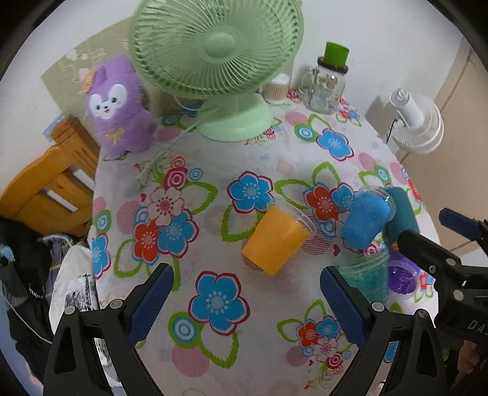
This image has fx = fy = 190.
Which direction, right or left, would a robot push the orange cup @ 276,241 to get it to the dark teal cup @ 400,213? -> right
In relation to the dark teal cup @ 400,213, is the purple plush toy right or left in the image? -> left
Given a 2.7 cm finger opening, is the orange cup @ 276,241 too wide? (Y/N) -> Y
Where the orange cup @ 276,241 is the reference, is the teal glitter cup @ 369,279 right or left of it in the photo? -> right
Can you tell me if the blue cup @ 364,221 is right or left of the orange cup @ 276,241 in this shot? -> right
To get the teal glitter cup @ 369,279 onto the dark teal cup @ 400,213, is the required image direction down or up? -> up
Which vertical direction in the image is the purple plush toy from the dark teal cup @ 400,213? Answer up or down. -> up
